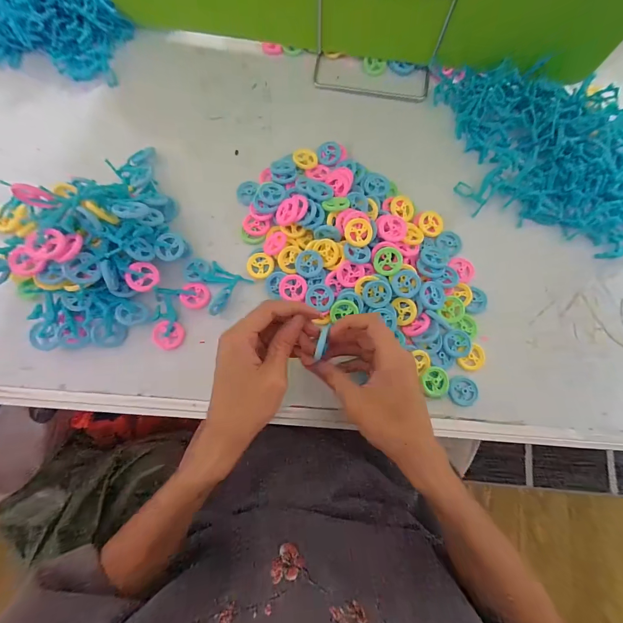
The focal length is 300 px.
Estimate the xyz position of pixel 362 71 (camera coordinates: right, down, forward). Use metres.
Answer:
(0.068, -0.318, 0.392)

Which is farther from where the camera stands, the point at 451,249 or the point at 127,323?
the point at 451,249

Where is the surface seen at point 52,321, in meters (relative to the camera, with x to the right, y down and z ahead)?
(-0.261, 0.010, 0.297)

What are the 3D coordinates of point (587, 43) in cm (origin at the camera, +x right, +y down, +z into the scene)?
(31.2, -30.3, 33.4)

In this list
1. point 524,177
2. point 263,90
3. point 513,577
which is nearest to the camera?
point 513,577

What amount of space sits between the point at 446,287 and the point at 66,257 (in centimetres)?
37.0

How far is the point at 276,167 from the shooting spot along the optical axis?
0.343m

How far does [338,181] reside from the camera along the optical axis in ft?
1.086

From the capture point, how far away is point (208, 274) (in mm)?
323

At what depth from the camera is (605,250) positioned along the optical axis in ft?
1.098

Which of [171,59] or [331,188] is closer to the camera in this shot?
[331,188]

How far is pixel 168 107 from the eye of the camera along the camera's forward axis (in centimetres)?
37.5

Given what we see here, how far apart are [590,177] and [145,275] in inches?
19.24

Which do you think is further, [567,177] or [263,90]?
[263,90]

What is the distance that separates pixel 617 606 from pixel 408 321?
112.6 centimetres

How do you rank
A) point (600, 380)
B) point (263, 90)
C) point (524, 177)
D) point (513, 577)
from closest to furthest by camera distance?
point (513, 577), point (600, 380), point (524, 177), point (263, 90)

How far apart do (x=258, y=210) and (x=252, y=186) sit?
3.7 centimetres

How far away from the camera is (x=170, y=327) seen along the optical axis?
31.1 centimetres

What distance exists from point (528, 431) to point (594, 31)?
44.1cm

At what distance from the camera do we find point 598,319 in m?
0.324

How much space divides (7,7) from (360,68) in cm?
43.3

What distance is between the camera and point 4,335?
0.308 m

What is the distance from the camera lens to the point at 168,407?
1.068ft
